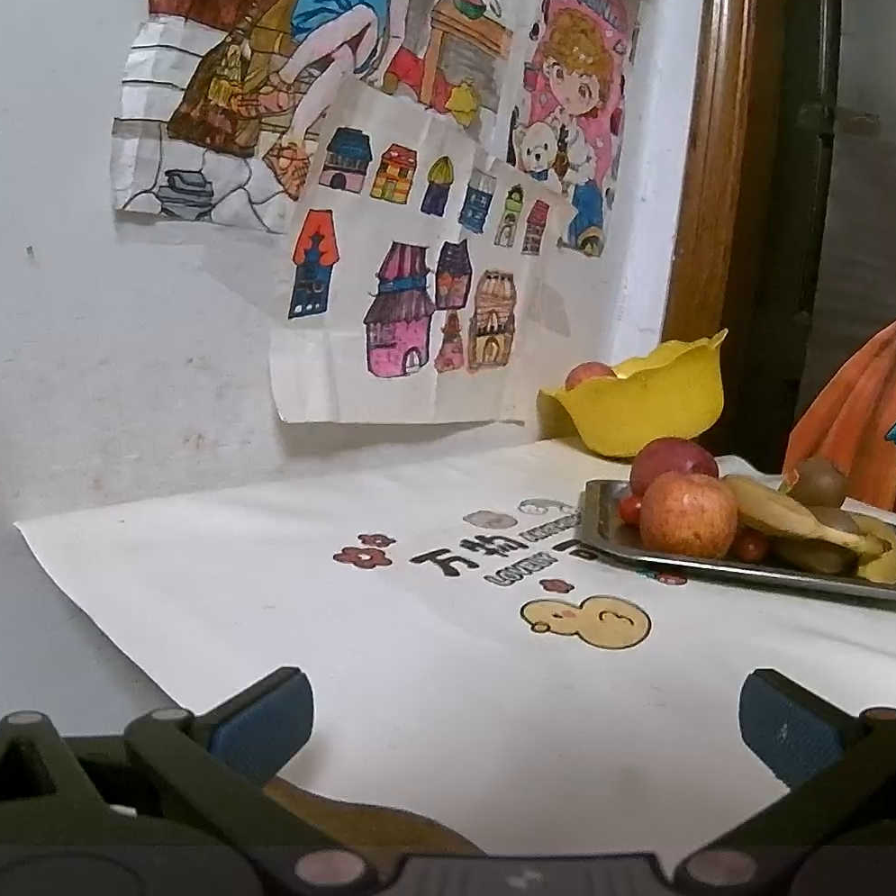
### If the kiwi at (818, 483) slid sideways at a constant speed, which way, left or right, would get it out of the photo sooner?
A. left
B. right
B.

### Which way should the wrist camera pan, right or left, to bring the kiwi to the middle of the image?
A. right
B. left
A.

